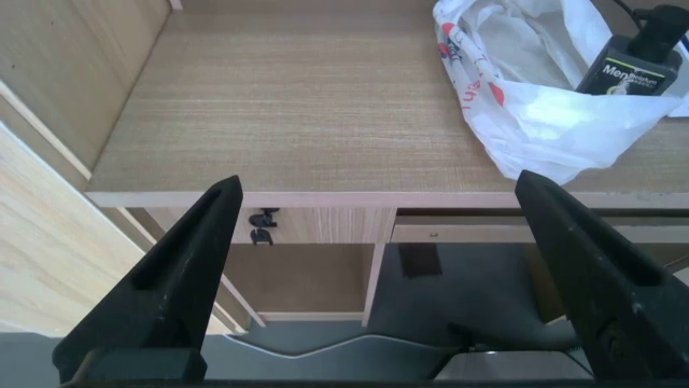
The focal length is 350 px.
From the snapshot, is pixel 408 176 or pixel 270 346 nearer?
pixel 408 176

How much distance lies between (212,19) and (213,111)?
0.622 ft

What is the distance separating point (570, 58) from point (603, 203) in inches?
7.22

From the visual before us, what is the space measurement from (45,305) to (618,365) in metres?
0.859

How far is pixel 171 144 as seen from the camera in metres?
0.372

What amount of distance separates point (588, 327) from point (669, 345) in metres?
0.024

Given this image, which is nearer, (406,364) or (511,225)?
(511,225)

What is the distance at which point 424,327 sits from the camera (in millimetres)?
948

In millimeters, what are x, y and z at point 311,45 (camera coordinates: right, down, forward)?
(-45, -209, 469)

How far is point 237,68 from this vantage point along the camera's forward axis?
17.35 inches

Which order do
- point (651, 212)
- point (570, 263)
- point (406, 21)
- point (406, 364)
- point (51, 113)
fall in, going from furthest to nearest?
point (406, 364), point (406, 21), point (651, 212), point (51, 113), point (570, 263)

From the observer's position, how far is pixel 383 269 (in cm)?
103.6

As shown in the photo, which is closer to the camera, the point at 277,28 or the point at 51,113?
the point at 51,113

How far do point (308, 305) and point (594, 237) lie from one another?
2.669 ft

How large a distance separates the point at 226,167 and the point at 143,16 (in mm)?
256

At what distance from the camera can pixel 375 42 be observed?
47.7 centimetres

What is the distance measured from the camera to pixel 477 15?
1.619 feet

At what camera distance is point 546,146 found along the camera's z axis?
0.311 meters

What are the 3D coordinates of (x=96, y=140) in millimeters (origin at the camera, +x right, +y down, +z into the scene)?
(-256, -64, 360)

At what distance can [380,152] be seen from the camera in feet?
1.218

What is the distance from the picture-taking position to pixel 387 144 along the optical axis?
14.85 inches

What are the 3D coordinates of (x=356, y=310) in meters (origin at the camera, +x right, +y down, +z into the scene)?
(0.027, 0.260, 0.854)

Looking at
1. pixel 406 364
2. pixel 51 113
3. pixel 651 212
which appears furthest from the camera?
pixel 406 364
